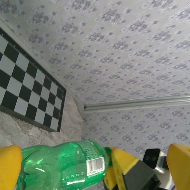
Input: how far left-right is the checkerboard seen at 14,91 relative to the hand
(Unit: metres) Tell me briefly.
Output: 0.204 meters to the left.
